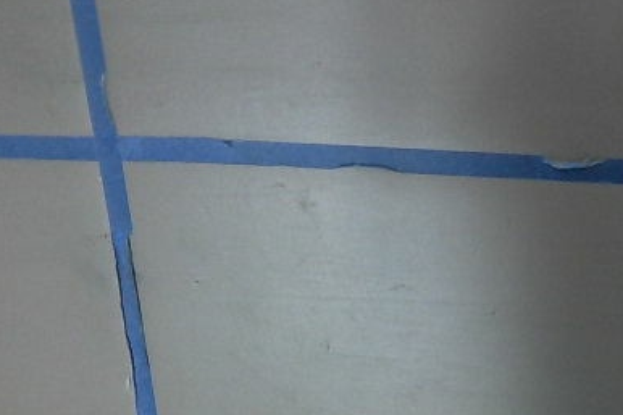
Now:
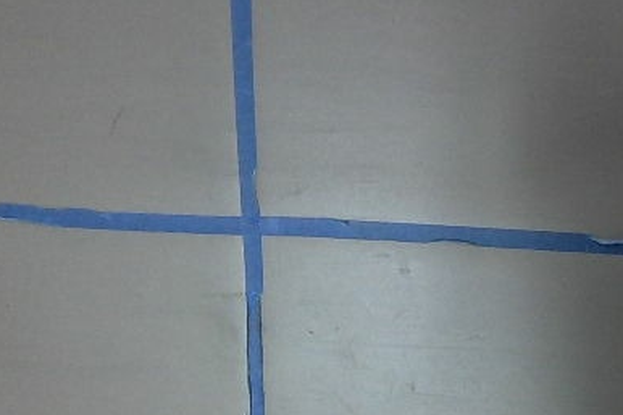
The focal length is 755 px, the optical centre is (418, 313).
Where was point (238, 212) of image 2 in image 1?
[88, 131]
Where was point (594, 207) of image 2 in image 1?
[547, 120]
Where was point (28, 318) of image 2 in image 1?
out of view
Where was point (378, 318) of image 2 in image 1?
[279, 265]
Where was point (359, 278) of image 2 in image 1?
[250, 214]
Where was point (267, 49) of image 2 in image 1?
out of view
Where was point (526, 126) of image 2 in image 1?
[456, 11]
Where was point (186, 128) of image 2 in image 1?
[7, 18]
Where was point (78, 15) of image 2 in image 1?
out of view
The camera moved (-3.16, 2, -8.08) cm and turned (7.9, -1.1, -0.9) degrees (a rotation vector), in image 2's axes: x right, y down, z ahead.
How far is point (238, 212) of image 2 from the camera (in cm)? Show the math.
Same point in image 1: (88, 131)
Lens distortion: small
With the camera's turn undone = (88, 131) rotated by (-7.9, 1.1, 0.9) degrees = (115, 234)
Shift in x = 115 − 238 = -123 px
Pixels from centre = 115 − 418 = -303 px
Depth = (focal length × move right − pixels from centre × move ahead) / shift = (755 × (-3.16) − (-303) × (-8.08)) / (-123) = (-2385.8 − 2448.24) / (-123) = -4834.04 / (-123) = 39.3 cm
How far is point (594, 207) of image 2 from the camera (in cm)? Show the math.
Same point in image 1: (547, 120)
Lens distortion: small
With the camera's turn undone = (547, 120) rotated by (-7.9, 1.1, 0.9) degrees = (561, 229)
Shift in x = 561 − 594 = -33 px
Pixels from centre = 561 − 418 = 143 px
Depth = (focal length × move right − pixels from centre × move ahead) / shift = (755 × (-3.16) − 143 × (-8.08)) / (-33) = (-2385.8 − (-1155.44)) / (-33) = -1230.36 / (-33) = 37.3 cm
